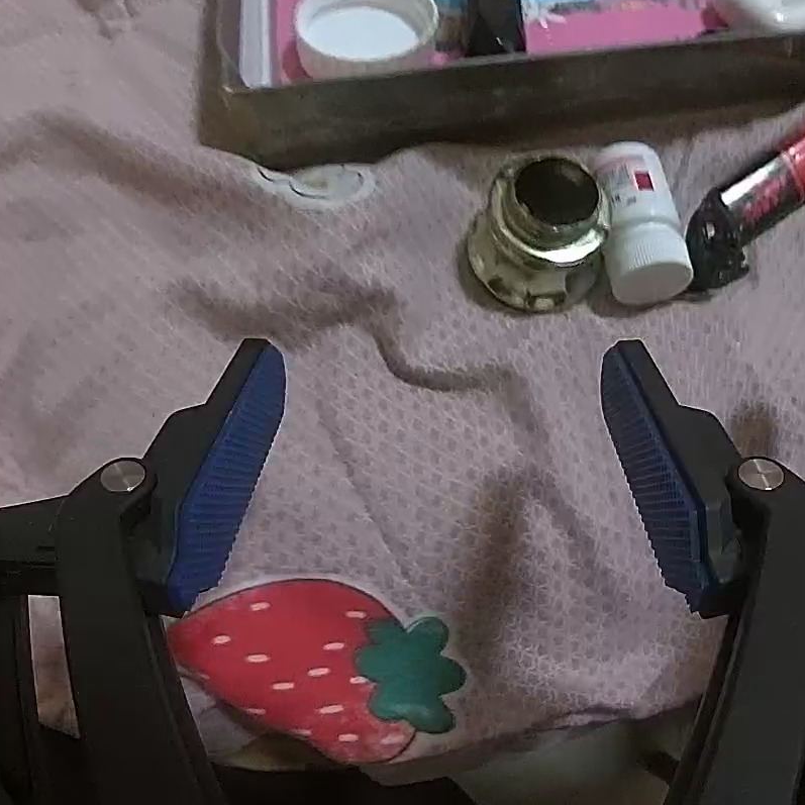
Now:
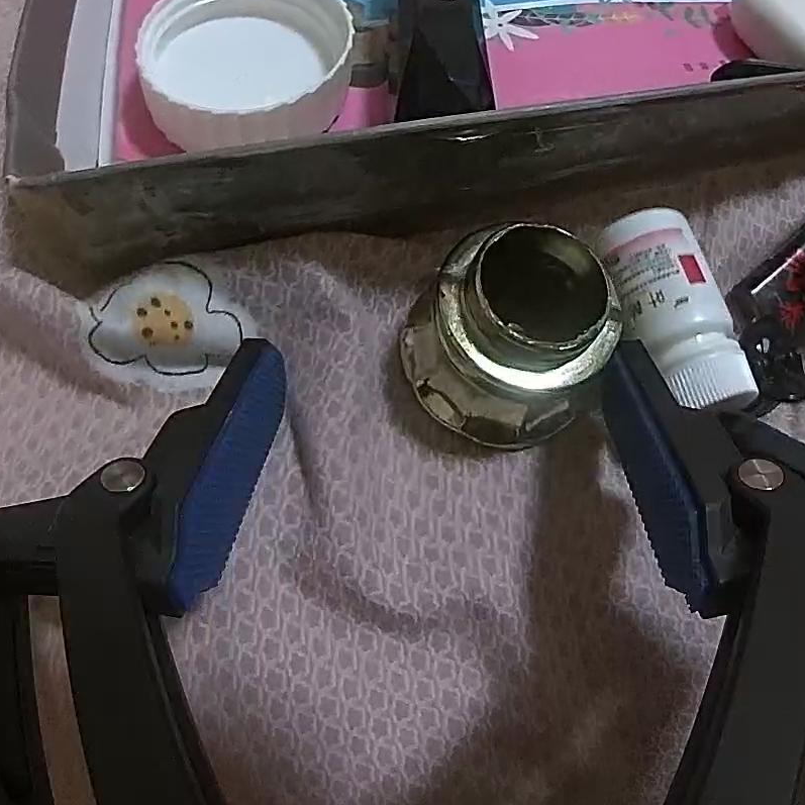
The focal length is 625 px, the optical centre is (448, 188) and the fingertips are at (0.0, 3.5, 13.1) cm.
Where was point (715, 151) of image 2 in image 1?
[692, 95]
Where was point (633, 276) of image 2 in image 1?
[606, 185]
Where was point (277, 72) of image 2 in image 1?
[387, 39]
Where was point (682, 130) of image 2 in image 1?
[670, 80]
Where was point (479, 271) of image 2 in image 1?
[514, 184]
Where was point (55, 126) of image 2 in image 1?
[240, 67]
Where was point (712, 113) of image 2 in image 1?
[694, 68]
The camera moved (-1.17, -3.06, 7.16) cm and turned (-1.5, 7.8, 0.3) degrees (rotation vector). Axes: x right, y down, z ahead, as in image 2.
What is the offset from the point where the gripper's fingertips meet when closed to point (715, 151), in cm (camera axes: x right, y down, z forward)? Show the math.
In image 1: (692, 95)
Lens distortion: noticeable, but triangulation still works here
With the camera's turn undone = (692, 95) rotated by (1.5, -7.8, -0.3) degrees = (599, 81)
Disparity in x = 599 - 715 = -116 px
Pixels from centre = 599 - 448 = 151 px
Depth = (focal length * move right - pixels from centre * move ahead) / disparity = (625 * (-1.17) - 151 * 7.16) / (-116) = (-731.25 - 1081.16) / (-116) = -1812.41 / (-116) = 15.6 cm
Right of the camera ≈ 7.1 cm
Down from the camera ≈ -1.0 cm
From the fingertips = (right, down, depth) - fingertips = (7.1, -1.0, 15.6) - (0.0, 3.5, 13.1) = (7.1, -4.5, 2.5) cm
Between the fingers? no
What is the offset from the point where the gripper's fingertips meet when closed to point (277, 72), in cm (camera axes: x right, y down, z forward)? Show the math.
In image 1: (387, 39)
Lens distortion: small
With the camera's turn undone = (387, 39) rotated by (1.5, -7.8, -0.3) degrees = (298, 18)
Disparity in y = 18 - 72 = -54 px
Pixels from centre = 18 - 188 = -170 px
Depth = (focal length * move down - pixels from centre * move ahead) / disparity = (625 * (-3.06) - (-170) * 7.16) / (-54) = (-1912.5 - (-1217.2)) / (-54) = -695.3 / (-54) = 12.9 cm
Right of the camera ≈ -3.7 cm
Down from the camera ≈ -2.5 cm
From the fingertips = (right, down, depth) - fingertips = (-3.7, -2.5, 12.9) - (0.0, 3.5, 13.1) = (-3.7, -6.0, -0.2) cm
Between the fingers? no
